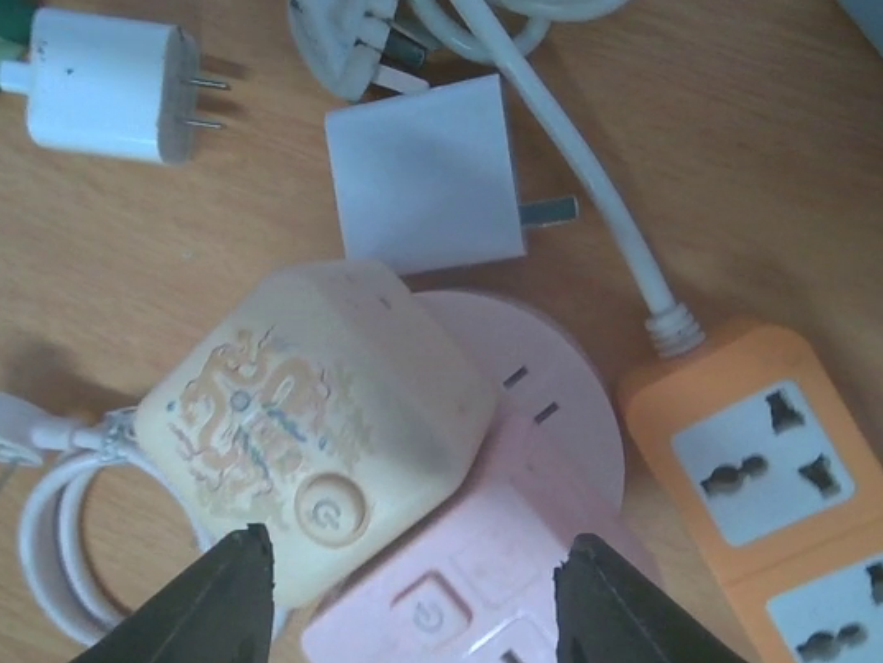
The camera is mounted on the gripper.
From the camera's view, which side of the pale white plug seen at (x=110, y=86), left or right, is nearer to the gripper?
right
If the pale white plug were reflected across the gripper in the camera view, which side of the gripper would it end up on, right or left?
right
